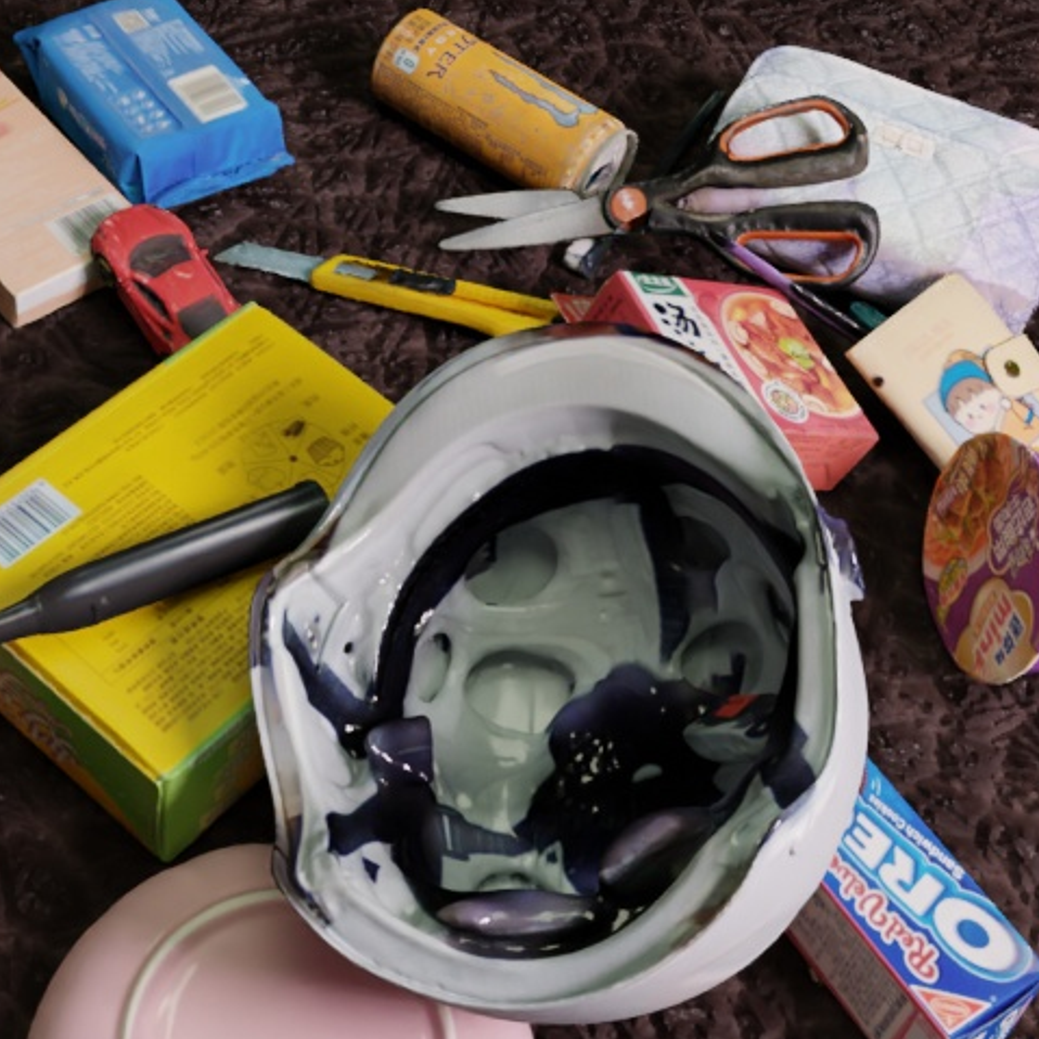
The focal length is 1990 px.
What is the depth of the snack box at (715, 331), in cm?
96.4
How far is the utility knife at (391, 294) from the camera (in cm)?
101.2
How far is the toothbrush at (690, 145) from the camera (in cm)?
110.5
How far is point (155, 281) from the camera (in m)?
0.964
